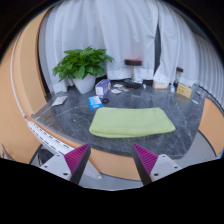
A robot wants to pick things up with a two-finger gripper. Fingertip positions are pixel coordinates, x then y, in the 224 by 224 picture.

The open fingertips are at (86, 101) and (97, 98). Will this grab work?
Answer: No

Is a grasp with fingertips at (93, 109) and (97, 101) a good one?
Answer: No

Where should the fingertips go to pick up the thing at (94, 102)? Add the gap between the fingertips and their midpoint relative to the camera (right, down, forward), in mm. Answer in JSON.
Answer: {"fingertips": [[89, 106], [102, 103]], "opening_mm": 88, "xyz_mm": [-107, -42, 561]}

